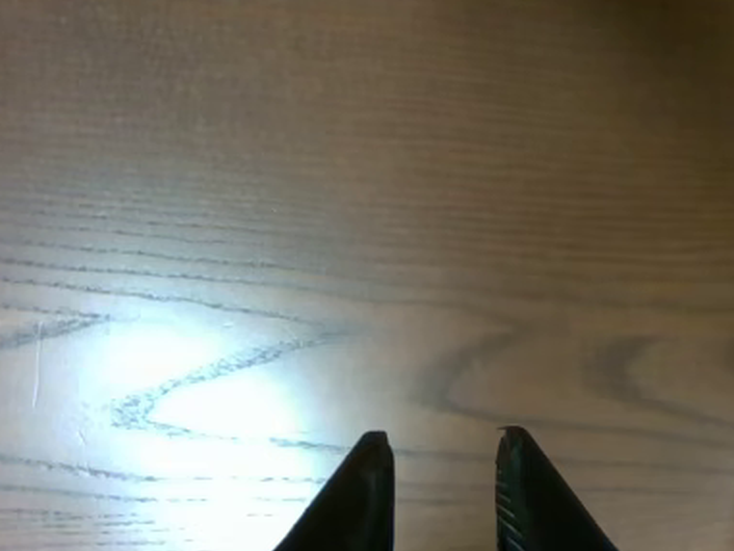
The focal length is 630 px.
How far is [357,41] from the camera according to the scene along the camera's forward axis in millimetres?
272

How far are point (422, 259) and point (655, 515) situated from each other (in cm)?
20.9

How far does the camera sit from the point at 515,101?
0.284 metres

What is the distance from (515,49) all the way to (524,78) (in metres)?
0.014

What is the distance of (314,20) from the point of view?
269 millimetres

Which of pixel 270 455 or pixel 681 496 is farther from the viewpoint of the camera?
pixel 681 496

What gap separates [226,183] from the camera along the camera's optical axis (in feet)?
0.931

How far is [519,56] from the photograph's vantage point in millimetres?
279

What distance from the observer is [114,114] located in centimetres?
27.3

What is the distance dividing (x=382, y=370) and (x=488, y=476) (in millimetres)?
85

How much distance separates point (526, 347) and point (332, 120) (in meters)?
0.149

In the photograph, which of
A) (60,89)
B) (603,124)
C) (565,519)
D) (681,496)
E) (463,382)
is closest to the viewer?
(565,519)

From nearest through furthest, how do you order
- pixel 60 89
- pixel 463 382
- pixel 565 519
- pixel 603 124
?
1. pixel 565 519
2. pixel 60 89
3. pixel 603 124
4. pixel 463 382

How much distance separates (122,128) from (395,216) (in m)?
0.123

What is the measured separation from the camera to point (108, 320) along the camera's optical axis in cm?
29.4

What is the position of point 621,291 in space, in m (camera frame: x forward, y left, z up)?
(0.313, -0.133, -0.009)

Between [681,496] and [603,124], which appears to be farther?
[681,496]

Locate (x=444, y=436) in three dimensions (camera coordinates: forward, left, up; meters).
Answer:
(0.324, -0.041, -0.083)

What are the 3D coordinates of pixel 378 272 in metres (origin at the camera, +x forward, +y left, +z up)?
(0.300, -0.006, 0.002)

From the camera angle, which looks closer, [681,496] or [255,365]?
[255,365]

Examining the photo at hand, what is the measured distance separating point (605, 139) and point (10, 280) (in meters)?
0.276

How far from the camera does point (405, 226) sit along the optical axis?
0.968 feet

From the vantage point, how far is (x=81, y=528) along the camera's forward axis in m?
0.319
